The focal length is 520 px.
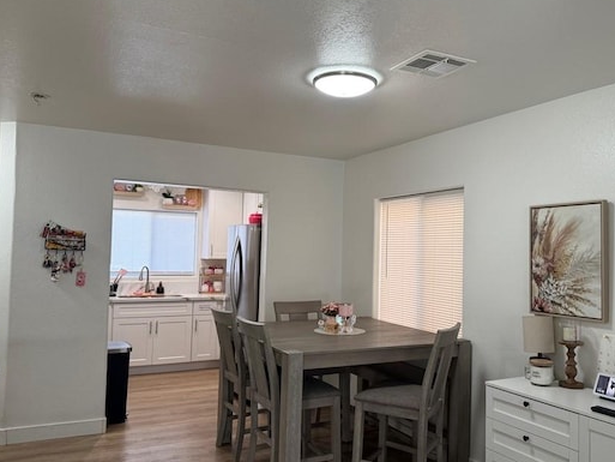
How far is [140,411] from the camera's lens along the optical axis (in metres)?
4.94

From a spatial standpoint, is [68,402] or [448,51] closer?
[448,51]

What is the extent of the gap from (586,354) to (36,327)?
3937 millimetres

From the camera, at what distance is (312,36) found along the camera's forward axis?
90.4 inches

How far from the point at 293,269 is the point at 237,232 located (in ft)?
3.69

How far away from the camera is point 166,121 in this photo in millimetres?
3991

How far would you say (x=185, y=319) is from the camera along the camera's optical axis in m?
6.50

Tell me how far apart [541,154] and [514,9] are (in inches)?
56.0

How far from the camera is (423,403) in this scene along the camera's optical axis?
3.14 metres

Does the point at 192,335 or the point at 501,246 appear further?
the point at 192,335

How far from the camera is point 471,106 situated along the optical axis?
328 centimetres

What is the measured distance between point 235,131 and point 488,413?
2.77 meters

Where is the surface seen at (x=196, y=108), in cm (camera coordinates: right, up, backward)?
(-76, 83, -358)

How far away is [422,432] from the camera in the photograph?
3147mm

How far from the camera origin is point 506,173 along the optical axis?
3411 mm

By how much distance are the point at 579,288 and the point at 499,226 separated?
73cm

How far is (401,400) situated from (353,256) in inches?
84.5

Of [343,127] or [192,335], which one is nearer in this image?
[343,127]

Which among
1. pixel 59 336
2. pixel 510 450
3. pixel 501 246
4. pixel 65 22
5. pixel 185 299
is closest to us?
pixel 65 22

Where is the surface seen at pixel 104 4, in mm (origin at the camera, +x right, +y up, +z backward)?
(-795, 892, -2087)

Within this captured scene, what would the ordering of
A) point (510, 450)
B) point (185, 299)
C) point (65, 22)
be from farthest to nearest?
point (185, 299), point (510, 450), point (65, 22)

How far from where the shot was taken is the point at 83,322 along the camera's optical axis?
4.33m

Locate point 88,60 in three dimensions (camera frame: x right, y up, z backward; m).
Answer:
(-1.12, 0.88, -2.73)
